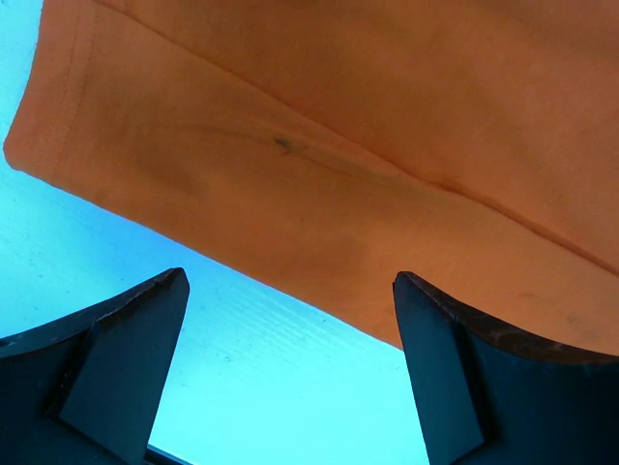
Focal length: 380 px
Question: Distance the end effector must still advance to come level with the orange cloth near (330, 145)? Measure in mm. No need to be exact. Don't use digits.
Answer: fifty-four millimetres

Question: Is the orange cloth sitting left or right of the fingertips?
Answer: right

